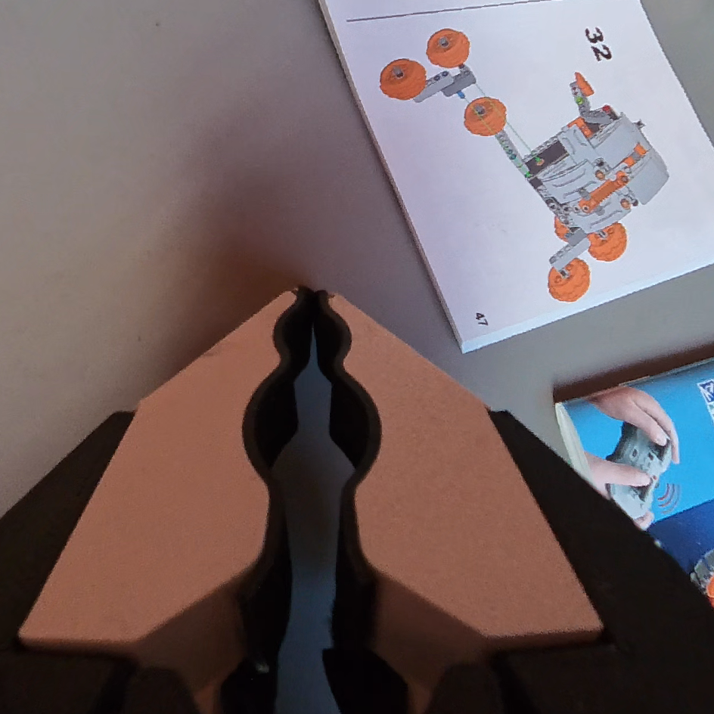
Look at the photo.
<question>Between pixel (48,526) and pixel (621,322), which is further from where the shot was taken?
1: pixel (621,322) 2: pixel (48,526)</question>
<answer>1</answer>
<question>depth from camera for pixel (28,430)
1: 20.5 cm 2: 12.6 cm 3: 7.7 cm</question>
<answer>2</answer>
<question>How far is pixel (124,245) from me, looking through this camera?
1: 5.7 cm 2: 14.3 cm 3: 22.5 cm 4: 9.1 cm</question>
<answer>2</answer>
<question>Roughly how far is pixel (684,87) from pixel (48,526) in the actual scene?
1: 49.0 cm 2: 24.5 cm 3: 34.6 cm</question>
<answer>2</answer>
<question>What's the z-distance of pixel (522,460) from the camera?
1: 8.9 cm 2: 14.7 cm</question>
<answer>1</answer>
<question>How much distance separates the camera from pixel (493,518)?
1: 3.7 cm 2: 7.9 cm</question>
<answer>2</answer>
